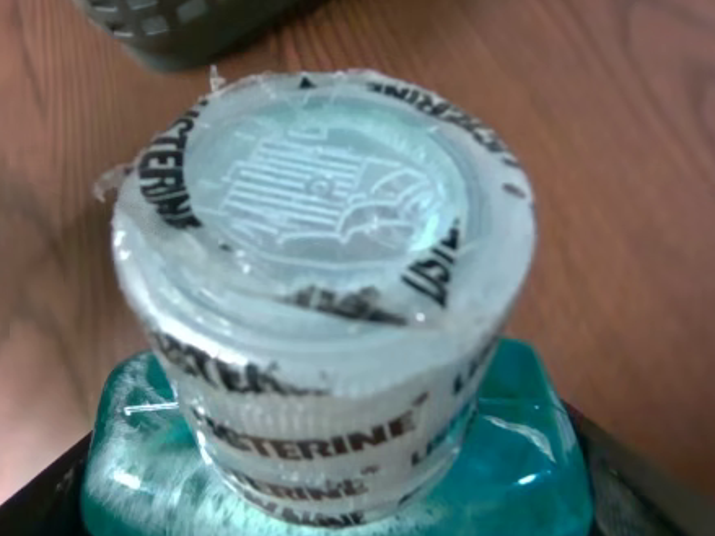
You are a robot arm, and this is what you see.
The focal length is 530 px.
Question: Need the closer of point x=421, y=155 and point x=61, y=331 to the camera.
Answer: Point x=421, y=155.

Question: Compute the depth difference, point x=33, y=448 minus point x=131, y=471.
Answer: Approx. 8.4in.

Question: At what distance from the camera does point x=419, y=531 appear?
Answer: Approx. 2.6in.

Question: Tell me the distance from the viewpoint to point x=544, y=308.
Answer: Approx. 11.7in.

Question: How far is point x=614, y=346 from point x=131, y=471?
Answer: Approx. 10.8in.

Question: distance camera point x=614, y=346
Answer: Approx. 11.3in.

